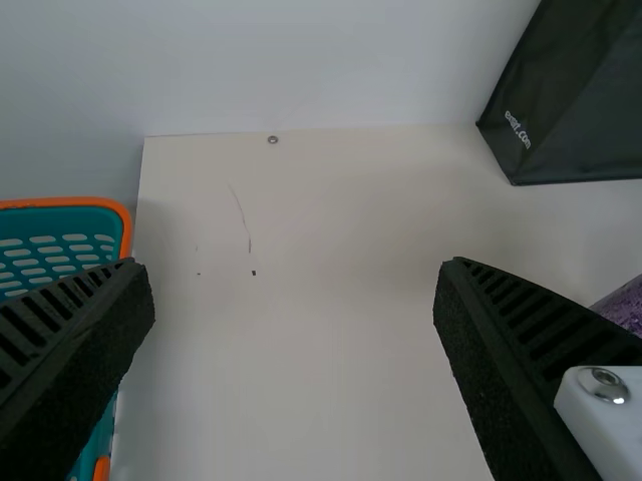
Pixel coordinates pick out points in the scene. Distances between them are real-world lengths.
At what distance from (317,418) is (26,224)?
0.36 metres

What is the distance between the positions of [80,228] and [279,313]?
236 millimetres

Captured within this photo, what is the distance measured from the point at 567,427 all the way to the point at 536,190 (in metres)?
0.54

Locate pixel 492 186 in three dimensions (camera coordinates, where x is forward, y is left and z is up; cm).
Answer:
(52.6, -23.1, 6.4)

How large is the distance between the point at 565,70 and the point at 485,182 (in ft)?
0.51

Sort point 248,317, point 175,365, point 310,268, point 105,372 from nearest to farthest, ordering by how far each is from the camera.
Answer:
point 105,372 < point 175,365 < point 248,317 < point 310,268

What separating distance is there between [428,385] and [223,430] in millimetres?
192

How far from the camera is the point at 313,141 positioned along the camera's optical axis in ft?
1.78

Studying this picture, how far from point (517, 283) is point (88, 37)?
0.48 m

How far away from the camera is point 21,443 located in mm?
65

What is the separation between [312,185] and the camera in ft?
1.63

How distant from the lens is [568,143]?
0.48m

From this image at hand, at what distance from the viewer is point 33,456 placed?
2.66 inches

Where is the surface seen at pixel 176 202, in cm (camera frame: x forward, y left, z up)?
(46.4, 17.2, 3.7)

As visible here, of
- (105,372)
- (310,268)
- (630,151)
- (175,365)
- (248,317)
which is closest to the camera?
(105,372)

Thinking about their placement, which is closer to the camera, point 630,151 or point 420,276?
point 420,276

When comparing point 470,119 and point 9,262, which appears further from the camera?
point 470,119

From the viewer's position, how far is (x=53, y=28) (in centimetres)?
39.4

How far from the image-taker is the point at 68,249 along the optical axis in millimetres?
443

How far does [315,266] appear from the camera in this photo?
0.43m

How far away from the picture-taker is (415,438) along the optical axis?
0.34m

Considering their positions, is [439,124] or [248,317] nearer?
[248,317]

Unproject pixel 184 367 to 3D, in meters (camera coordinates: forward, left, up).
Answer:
(0.360, 0.127, -0.123)
